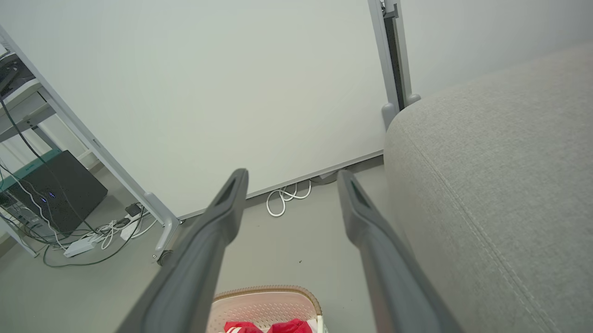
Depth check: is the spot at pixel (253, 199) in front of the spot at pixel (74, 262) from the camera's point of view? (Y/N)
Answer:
Y
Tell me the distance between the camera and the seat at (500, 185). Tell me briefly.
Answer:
Maybe 223 mm.
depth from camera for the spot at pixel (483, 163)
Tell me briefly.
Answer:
Maybe 251 mm.
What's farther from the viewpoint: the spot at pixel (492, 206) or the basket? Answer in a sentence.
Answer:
My answer is the basket.
